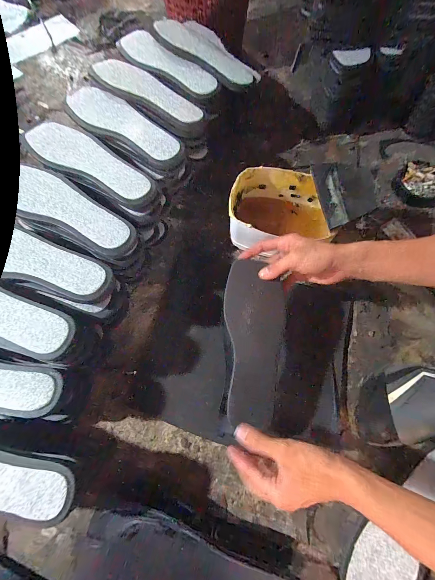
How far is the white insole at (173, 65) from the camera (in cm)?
52.0
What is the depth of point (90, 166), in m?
0.436
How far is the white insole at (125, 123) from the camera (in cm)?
47.5
